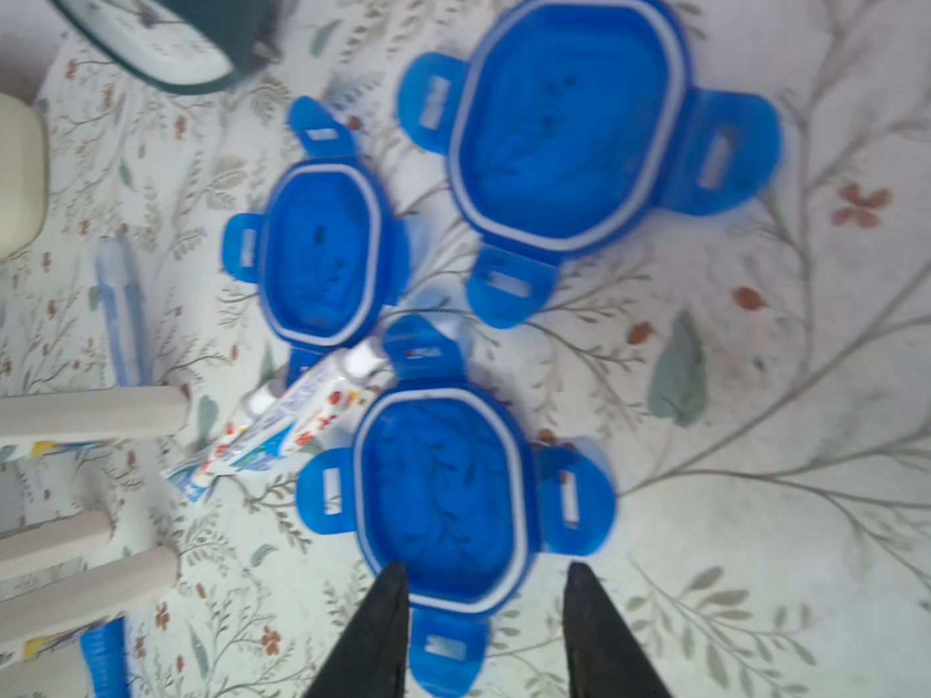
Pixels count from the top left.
Prompt: Could you tell me the side and height adjustment to line the gripper up with the lid at <577, 81> (centimetres)?
Response: right 3.1; up 9.3

Prompt: What is the forward (approach-axis) distance from the jaw tips to the lid at <577, 81> (centimetres)? Leave out the unit.
Response: 11.4

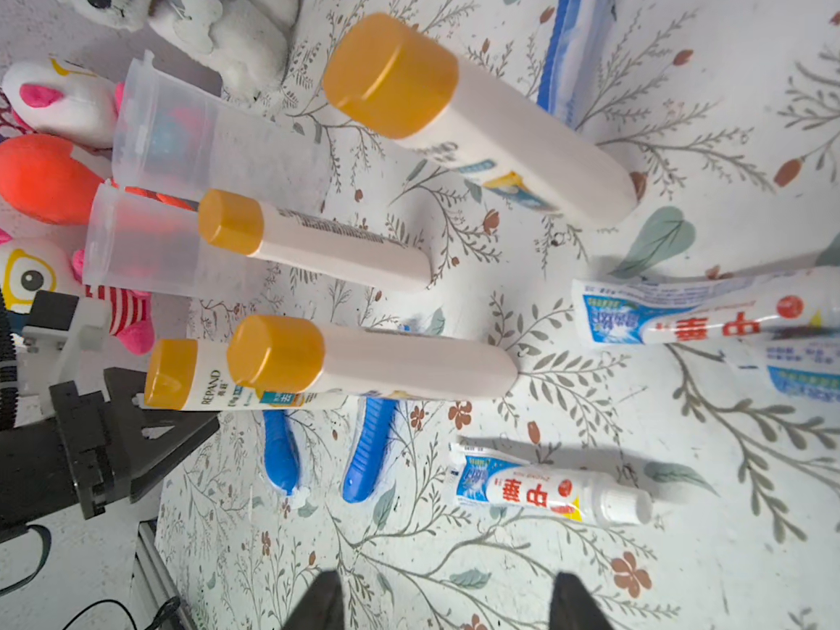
Prompt: Could you tell me the side and height adjustment to line the gripper up with the white bottle at <420, 94> (centimetres)?
Response: left 0.8; up 8.2

Prompt: What is the forward (approach-axis) distance from the jaw tips to the white bottle at <420, 94> (centimetres)? Leave out the unit.
Response: 7.2

